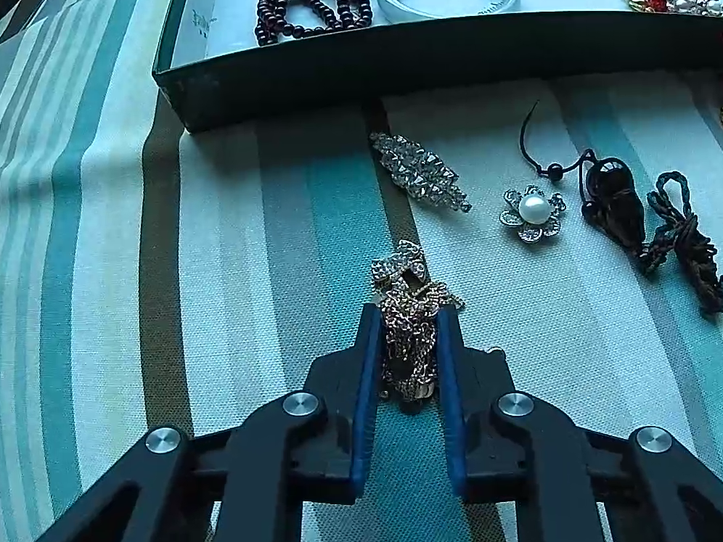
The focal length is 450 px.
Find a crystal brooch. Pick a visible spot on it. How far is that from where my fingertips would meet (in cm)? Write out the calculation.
Where the fingertips would meet: at (409, 327), depth: about 13.1 cm
Crystal brooch: at (422, 170), depth: about 14.7 cm
Forward = object depth - fingertip depth = 14.7 - 13.1 = 1.6 cm
Right of the fingertips: about 0.4 cm
Down from the fingertips: about -4.8 cm
Distance = sqrt(forward^2 + right^2 + down^2) = sqrt(1.6^2 + 0.4^2 + (-4.8)^2) = 5.1 cm
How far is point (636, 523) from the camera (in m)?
0.053
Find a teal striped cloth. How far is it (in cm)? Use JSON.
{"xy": [84, 249], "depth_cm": 14.0}
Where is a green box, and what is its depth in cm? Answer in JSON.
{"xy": [469, 61], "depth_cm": 16.3}
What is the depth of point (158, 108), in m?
0.173
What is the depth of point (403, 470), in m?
0.109
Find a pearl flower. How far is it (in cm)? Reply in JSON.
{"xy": [532, 212], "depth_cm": 14.1}
